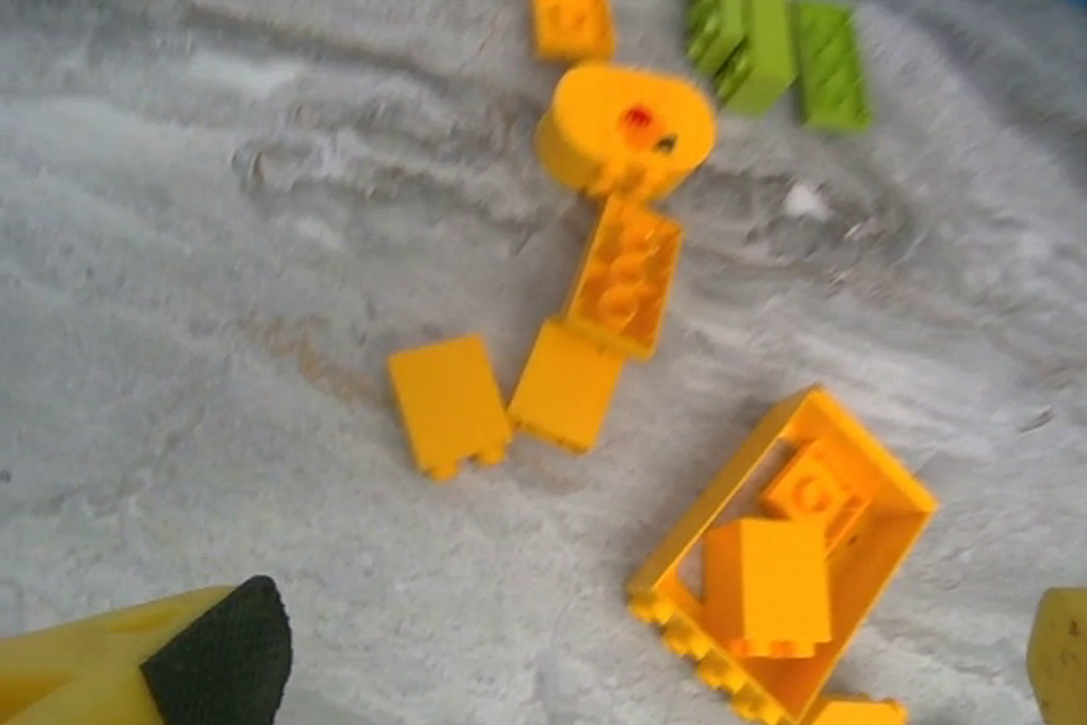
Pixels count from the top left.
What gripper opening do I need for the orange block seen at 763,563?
4.2 centimetres.
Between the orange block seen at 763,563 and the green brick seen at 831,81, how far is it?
21.9 centimetres.
